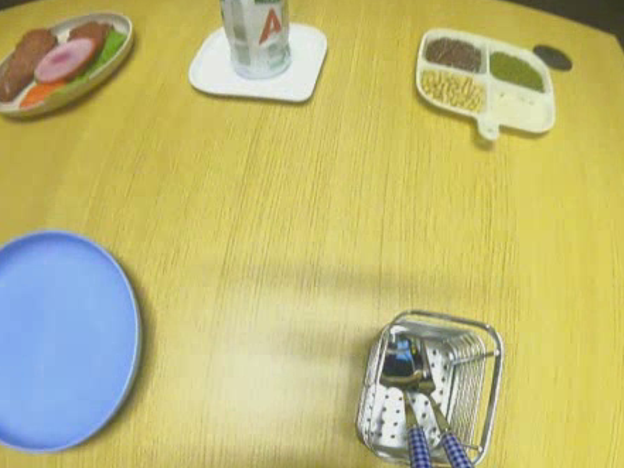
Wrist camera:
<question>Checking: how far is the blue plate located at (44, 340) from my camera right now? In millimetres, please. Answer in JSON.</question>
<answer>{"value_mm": 352}</answer>
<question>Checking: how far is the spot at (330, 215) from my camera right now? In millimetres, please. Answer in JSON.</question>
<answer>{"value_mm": 402}</answer>
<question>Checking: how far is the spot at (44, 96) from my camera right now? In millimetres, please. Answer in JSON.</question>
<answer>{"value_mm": 463}</answer>
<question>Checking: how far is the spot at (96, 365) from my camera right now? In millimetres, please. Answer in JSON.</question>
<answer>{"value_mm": 340}</answer>
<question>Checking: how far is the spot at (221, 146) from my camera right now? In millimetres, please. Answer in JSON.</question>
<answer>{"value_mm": 433}</answer>
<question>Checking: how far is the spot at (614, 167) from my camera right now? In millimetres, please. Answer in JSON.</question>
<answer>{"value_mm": 437}</answer>
